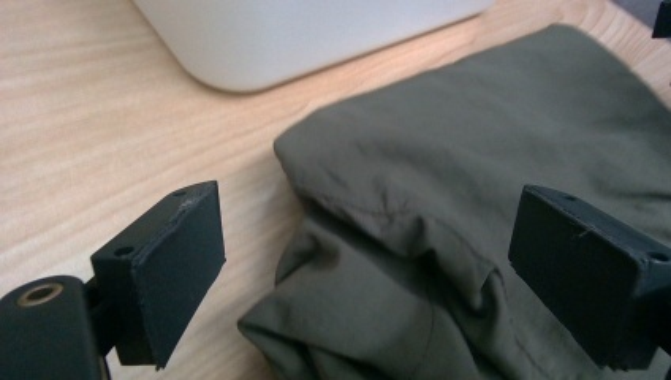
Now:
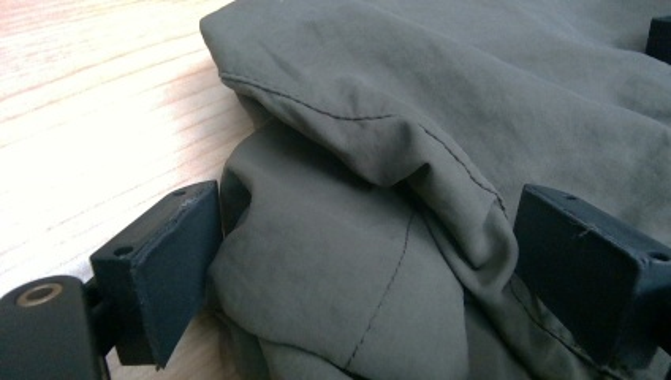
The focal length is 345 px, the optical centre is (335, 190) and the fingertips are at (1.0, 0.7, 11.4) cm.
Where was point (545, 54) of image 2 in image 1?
[524, 146]
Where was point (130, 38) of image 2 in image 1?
[207, 137]
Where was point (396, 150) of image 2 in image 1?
[414, 238]
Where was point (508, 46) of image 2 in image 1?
[497, 140]
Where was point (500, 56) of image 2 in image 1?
[491, 148]
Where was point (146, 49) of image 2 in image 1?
[219, 146]
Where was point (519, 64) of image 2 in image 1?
[506, 154]
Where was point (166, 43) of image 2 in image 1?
[234, 139]
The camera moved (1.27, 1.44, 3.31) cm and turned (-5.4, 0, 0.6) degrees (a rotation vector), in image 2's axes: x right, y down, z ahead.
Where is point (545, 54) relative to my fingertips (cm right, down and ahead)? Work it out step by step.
Match in image 1: (524, 146)
Lens distortion: small
Corrected for the turn = (524, 146) rotated by (5.4, 0, -0.6) degrees = (527, 110)
Parallax in y = 110 - 54 = 56 px
Pixels from centre = 110 - 190 = -80 px
Depth = (focal length * move down - pixels from centre * move ahead) / parallax = (345 * 1.44 - (-80) * 3.31) / 56 = (496.8 - (-264.8)) / 56 = 761.6 / 56 = 13.6 cm
Right of the camera = (x - centre x) * depth / focal length = (545 - 335) * 13.6 / 345 = 8.3 cm
Down from the camera = (y - centre y) * depth / focal length = (54 - 190) * 13.6 / 345 = -5.4 cm
From the fingertips = (right, down, depth) - fingertips = (8.3, -5.4, 13.6) - (1.0, 0.7, 11.4) = (7.3, -6.1, 2.2) cm
Between the fingers? no
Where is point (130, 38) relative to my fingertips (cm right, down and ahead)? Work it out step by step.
Match in image 1: (207, 137)
Lens distortion: small
Corrected for the turn = (207, 137) rotated by (5.4, 0, -0.6) degrees = (204, 105)
Parallax in x = 204 - 130 = 74 px
Pixels from centre = 204 - 335 = -131 px
Depth = (focal length * move right - pixels from centre * move ahead) / parallax = (345 * 1.27 - (-131) * 3.31) / 74 = (438.15 - (-433.61)) / 74 = 871.76 / 74 = 11.8 cm
Right of the camera = (x - centre x) * depth / focal length = (130 - 335) * 11.8 / 345 = -7.0 cm
Down from the camera = (y - centre y) * depth / focal length = (38 - 190) * 11.8 / 345 = -5.2 cm
From the fingertips = (right, down, depth) - fingertips = (-7.0, -5.2, 11.8) - (1.0, 0.7, 11.4) = (-8.0, -5.9, 0.4) cm
Between the fingers? no
